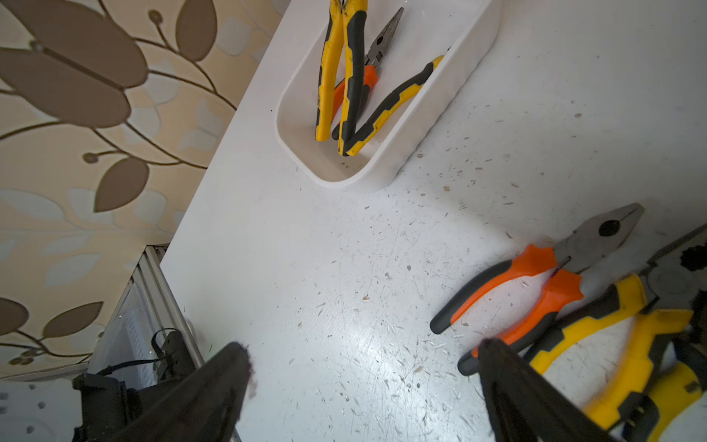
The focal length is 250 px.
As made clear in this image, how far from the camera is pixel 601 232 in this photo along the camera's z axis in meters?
0.17

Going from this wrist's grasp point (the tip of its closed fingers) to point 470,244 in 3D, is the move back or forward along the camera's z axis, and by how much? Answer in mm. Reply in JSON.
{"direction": "forward", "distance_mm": 121}

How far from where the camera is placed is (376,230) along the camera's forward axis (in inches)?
10.35

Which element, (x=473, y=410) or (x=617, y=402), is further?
(x=473, y=410)

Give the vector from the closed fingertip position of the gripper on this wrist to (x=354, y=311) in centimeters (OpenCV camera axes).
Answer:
(-0.5, 4.1, 16.2)

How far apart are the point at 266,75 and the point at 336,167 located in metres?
0.24

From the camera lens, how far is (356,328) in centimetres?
25.3

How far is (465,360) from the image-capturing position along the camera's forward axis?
0.19 m

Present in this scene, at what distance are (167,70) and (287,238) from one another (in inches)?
14.31

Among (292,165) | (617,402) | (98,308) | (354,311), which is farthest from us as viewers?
(98,308)

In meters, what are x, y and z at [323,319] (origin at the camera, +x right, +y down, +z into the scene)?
(-0.039, 0.107, 0.274)

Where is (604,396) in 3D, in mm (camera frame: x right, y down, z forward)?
(154, 106, 155)

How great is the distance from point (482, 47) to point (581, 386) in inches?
10.26

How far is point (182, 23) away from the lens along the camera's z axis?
411mm

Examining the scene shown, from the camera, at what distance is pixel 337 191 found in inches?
11.78

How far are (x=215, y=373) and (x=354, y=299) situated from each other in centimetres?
19.0

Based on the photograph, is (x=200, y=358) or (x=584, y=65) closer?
(x=584, y=65)

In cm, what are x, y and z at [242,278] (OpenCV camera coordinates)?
(-16.8, 8.4, 35.6)

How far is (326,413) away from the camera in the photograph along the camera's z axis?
251 millimetres

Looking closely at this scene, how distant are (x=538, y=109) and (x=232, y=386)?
27.2 centimetres

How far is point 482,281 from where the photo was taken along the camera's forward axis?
7.64 inches

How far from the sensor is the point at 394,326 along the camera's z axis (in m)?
0.23

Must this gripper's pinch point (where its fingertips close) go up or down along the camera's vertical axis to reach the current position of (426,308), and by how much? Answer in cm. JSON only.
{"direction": "down", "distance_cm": 2.7}

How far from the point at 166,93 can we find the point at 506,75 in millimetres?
526

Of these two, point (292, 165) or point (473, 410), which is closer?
point (473, 410)

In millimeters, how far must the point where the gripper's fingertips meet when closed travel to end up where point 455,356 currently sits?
147

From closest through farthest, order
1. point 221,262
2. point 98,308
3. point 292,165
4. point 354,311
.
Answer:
point 354,311, point 292,165, point 221,262, point 98,308
